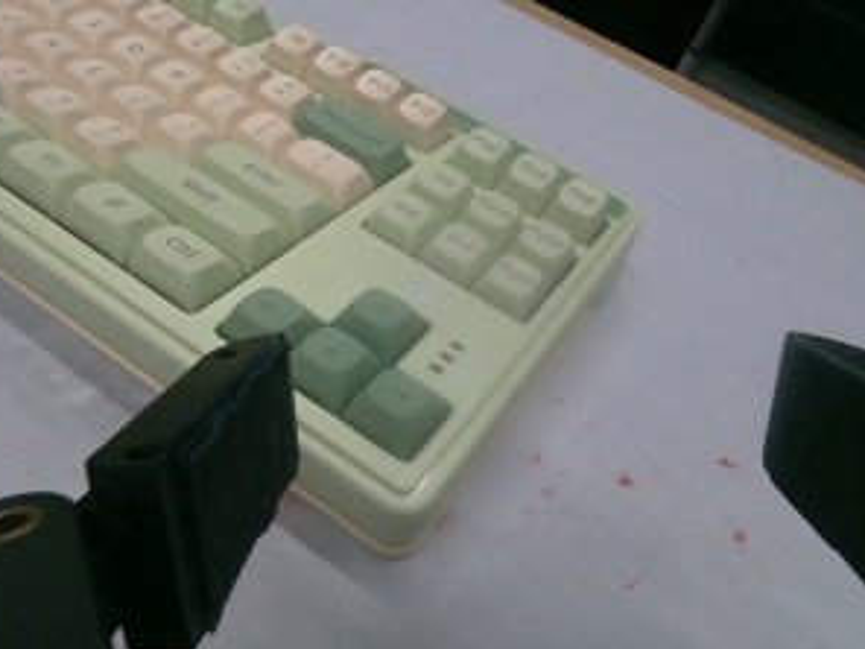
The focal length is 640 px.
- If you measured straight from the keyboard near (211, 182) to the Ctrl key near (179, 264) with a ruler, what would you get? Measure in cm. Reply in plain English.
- The distance of the keyboard near (211, 182) from the Ctrl key near (179, 264) is about 3.5 cm.
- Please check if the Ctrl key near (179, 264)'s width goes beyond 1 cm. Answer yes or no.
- yes
